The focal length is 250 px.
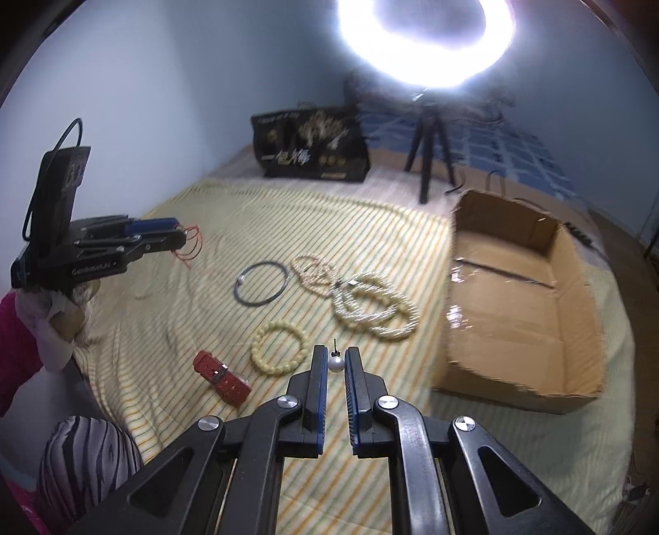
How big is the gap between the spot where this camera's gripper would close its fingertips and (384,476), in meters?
0.124

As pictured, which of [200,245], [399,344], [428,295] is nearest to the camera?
[399,344]

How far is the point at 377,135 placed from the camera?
2.237 feet

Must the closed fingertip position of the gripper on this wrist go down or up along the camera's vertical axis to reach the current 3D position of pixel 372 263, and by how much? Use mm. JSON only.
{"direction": "up", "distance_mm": 64}

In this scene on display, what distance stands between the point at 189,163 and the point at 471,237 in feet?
2.142

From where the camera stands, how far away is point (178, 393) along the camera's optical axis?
21.7 centimetres

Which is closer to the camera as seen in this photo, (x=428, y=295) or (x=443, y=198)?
(x=428, y=295)

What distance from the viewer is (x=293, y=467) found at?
0.168m

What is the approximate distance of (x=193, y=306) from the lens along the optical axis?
0.293 meters

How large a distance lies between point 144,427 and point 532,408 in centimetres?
39.0

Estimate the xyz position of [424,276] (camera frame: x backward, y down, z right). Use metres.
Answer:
(-0.283, -0.011, 0.110)

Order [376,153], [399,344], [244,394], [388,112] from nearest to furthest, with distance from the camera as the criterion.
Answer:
1. [244,394]
2. [399,344]
3. [376,153]
4. [388,112]

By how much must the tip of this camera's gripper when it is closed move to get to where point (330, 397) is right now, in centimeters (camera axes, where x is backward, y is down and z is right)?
(-7.9, 6.1, -0.1)

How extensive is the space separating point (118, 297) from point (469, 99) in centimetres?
130.6

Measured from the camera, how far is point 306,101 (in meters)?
0.789

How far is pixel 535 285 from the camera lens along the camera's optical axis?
0.246m

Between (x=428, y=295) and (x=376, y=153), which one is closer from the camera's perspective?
(x=428, y=295)

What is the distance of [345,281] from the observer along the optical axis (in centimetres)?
28.1

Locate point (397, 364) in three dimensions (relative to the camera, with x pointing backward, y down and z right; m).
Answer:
(-0.219, 0.072, 0.061)

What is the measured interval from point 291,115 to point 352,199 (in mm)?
215

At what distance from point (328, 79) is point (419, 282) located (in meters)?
1.049

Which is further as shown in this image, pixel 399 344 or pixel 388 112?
pixel 388 112

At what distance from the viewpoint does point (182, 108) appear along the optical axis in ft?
1.407

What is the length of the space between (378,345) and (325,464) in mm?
122

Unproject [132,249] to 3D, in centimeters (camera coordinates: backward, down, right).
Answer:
(-15.2, -2.8, -15.5)

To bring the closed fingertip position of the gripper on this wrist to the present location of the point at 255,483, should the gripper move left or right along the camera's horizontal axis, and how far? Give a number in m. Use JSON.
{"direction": "left", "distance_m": 0.020}

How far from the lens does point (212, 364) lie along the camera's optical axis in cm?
18.3
